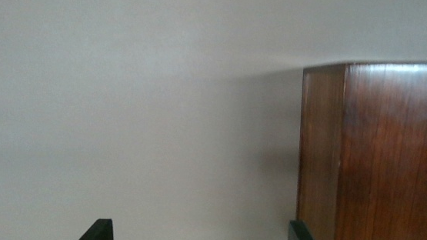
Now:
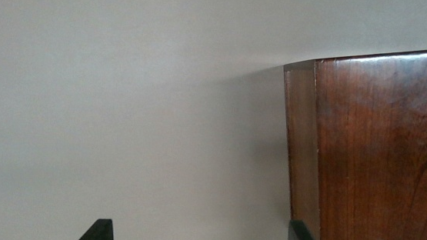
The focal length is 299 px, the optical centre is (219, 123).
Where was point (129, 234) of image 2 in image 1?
[123, 231]
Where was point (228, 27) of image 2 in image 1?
[247, 21]
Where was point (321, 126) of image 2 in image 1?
[345, 137]
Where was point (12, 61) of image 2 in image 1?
[16, 38]
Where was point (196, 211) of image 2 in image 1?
[195, 214]
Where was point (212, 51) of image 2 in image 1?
[228, 45]
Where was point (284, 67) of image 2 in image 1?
[304, 70]
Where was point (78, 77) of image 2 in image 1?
[83, 61]
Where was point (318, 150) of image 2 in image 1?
[340, 163]
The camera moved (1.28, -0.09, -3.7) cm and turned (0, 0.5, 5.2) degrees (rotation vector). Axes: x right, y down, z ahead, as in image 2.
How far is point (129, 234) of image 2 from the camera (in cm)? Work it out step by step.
Same point in image 1: (123, 231)
Lens distortion: small
Corrected for the turn = (123, 231) rotated by (0, -0.5, -5.2) degrees = (130, 240)
Parallax in y = 240 - 234 = 6 px, too small to triangulate
Depth by eye ≈ 63.7 cm
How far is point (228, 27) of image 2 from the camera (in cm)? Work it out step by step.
Same point in image 1: (247, 21)
Lens distortion: small
Corrected for the turn = (247, 21) rotated by (0, -0.5, -5.2) degrees = (235, 19)
Parallax in y = 19 - 27 = -8 px, too small to triangulate
Depth by eye ≈ 56.3 cm
